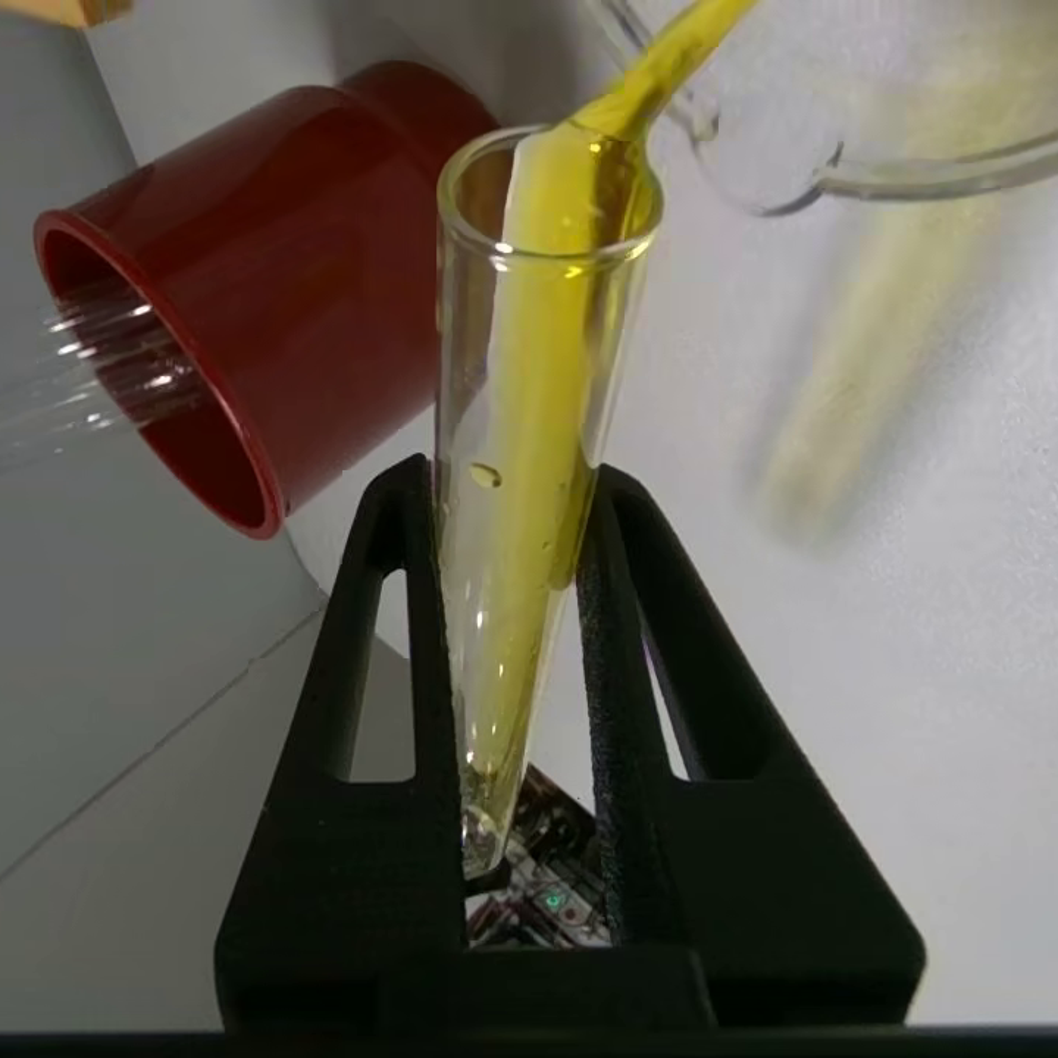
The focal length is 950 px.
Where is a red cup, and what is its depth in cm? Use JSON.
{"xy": [263, 232], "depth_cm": 18.3}
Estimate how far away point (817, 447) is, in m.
0.202
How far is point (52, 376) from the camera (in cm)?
22.9
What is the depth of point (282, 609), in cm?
59.4
